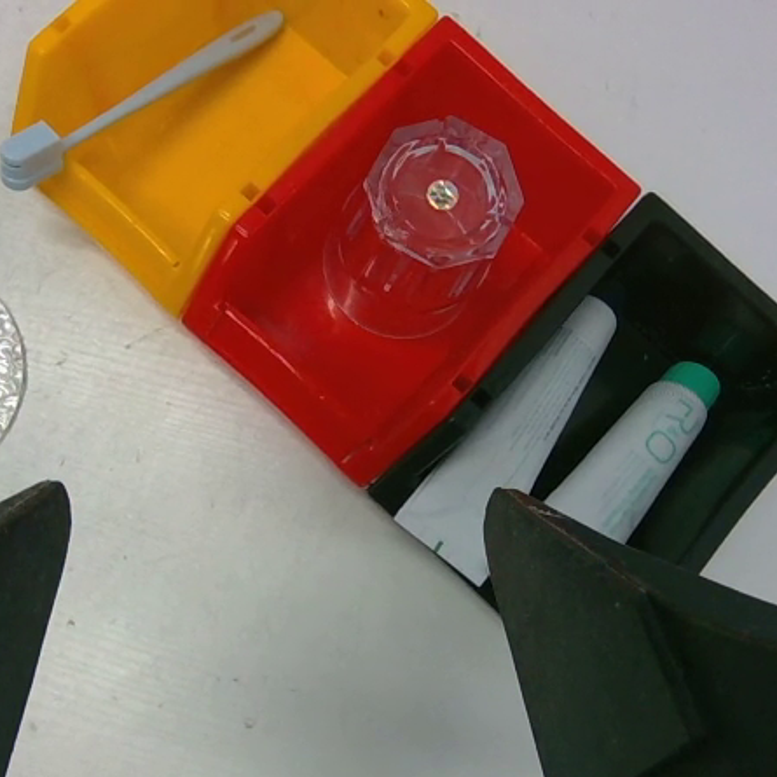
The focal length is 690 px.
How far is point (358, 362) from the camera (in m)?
0.363
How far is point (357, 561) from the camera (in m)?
0.355
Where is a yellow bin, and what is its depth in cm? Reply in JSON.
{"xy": [161, 184], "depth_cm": 37.2}
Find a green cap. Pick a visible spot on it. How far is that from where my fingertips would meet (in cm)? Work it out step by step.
Where the fingertips would meet: pixel (274, 503), depth: about 14.9 cm
Green cap: pixel (694, 376), depth: about 34.2 cm
Forward = object depth - fingertip depth = 34.2 - 14.9 = 19.3 cm
Right of the fingertips: about 20.7 cm
Down from the fingertips: about -3.9 cm
Total distance = sqrt(forward^2 + right^2 + down^2) = sqrt(19.3^2 + 20.7^2 + (-3.9)^2) = 28.6 cm
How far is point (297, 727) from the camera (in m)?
0.344
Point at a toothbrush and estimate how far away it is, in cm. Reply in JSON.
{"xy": [34, 152], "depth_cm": 30.3}
